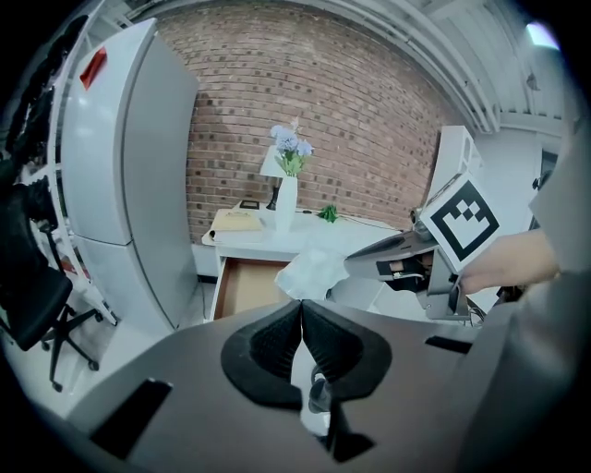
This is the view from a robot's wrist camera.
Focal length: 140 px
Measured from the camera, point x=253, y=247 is 16.6 inches away.
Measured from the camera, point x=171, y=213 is 24.7 inches away.
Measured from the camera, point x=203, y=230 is 37.3 inches away.
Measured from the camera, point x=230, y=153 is 30.7 inches away.
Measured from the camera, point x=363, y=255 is 7.4 inches away.
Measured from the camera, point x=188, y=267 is 34.9 inches away.
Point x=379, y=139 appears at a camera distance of 35.4 inches.
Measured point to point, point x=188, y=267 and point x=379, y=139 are 70.9 inches apart.
